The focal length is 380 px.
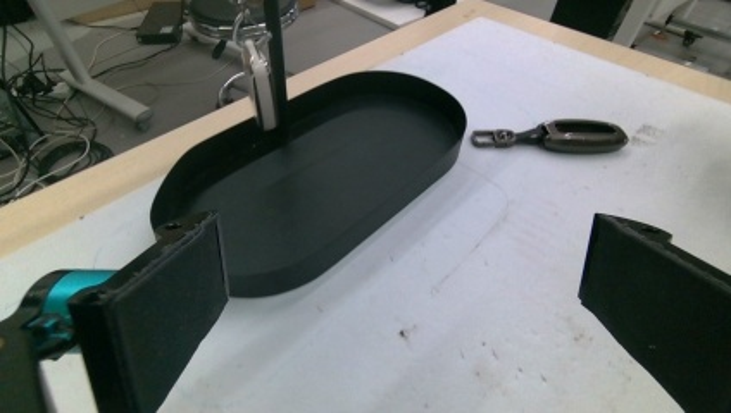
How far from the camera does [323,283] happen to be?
267 millimetres

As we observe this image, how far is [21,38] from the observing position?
1833 millimetres

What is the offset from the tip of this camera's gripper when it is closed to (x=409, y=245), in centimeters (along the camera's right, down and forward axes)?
(2.4, 2.3, 17.8)

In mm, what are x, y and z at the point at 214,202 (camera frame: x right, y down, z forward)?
(-126, -4, 311)

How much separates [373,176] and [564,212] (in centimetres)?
16.8

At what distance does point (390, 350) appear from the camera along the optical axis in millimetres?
236

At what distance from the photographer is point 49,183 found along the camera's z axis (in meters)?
1.184

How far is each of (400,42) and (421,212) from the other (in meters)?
0.360

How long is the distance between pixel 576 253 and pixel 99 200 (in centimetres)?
40.6

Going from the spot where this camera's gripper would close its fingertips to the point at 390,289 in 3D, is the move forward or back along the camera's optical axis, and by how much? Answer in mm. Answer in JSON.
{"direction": "forward", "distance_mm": 151}

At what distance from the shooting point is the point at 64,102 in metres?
1.479

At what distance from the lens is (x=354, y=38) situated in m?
1.933

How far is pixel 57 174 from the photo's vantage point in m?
1.208

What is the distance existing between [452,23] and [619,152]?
36.2 cm

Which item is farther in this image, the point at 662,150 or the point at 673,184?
the point at 662,150

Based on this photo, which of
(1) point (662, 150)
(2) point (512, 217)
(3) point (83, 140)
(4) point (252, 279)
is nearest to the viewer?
(4) point (252, 279)

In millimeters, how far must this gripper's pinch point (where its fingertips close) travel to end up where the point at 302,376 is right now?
153

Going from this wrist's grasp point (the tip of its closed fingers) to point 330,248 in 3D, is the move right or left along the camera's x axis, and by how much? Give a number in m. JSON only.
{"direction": "left", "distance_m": 0.034}

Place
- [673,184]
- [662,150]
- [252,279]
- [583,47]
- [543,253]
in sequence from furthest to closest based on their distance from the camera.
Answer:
[583,47]
[662,150]
[673,184]
[543,253]
[252,279]

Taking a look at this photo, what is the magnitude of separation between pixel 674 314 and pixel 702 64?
2.488 metres

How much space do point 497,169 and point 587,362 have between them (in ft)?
0.590

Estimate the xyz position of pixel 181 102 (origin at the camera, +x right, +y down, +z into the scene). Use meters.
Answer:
(-0.746, -0.424, 1.510)

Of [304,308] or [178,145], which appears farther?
[178,145]

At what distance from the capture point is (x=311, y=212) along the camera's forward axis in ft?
1.014

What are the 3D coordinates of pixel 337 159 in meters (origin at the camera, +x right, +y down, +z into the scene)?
(-0.027, -0.045, 0.354)

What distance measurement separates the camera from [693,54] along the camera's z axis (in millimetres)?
1909

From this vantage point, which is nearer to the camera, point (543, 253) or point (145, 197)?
point (543, 253)
